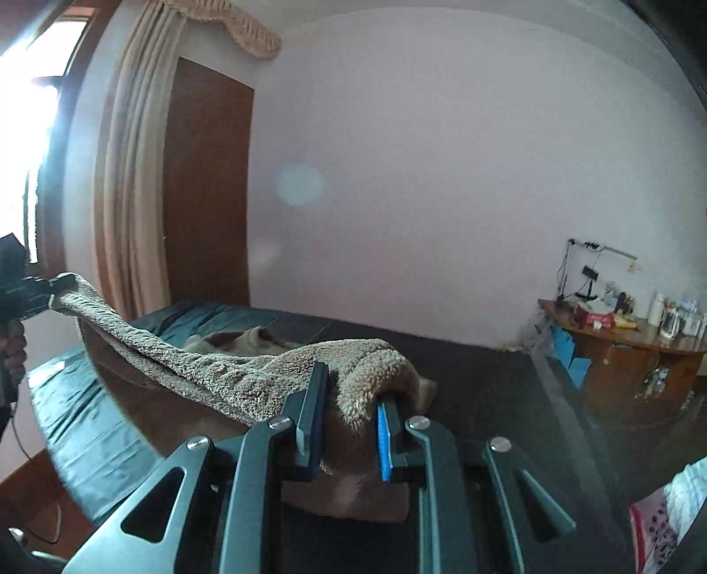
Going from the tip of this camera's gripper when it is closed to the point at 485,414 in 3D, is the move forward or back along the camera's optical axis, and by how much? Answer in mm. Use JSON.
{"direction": "forward", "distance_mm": 260}

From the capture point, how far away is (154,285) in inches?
42.41

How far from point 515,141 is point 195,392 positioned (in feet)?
5.944

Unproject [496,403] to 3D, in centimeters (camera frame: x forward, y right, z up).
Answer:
(41.3, 26.4, -17.9)

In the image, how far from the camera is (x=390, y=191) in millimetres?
1568

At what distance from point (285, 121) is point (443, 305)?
1712 millimetres

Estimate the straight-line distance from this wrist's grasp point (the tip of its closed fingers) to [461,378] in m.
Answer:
0.443

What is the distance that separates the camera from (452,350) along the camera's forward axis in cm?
59.6

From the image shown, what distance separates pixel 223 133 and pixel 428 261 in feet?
5.599

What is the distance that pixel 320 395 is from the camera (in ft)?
0.308

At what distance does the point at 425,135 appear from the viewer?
137.7cm

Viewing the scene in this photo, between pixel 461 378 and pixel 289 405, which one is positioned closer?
pixel 289 405

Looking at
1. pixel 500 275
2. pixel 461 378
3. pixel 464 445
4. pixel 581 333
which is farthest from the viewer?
pixel 500 275

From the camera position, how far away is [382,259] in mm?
1726

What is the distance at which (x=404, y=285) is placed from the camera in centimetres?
172.0

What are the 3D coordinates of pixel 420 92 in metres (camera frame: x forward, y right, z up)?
(1.286, 0.445, 1.300)

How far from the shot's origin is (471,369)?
1.713 feet

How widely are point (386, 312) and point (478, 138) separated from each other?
1.279 m

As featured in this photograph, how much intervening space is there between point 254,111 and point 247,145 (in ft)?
0.986

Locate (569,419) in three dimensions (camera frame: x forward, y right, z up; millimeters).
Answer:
(335, 396, -208)

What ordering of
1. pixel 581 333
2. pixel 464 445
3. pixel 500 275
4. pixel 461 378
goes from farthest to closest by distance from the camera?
pixel 500 275, pixel 581 333, pixel 461 378, pixel 464 445

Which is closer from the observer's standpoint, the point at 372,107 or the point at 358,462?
the point at 358,462

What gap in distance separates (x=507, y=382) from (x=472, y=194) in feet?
4.224

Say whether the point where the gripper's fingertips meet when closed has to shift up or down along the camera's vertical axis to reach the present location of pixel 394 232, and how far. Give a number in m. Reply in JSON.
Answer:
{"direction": "up", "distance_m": 0.475}

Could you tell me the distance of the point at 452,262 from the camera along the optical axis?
61.66 inches

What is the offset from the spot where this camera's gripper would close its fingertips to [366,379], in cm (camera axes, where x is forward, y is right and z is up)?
(-3.0, 0.6, 0.8)

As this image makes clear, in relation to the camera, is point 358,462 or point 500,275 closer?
point 358,462
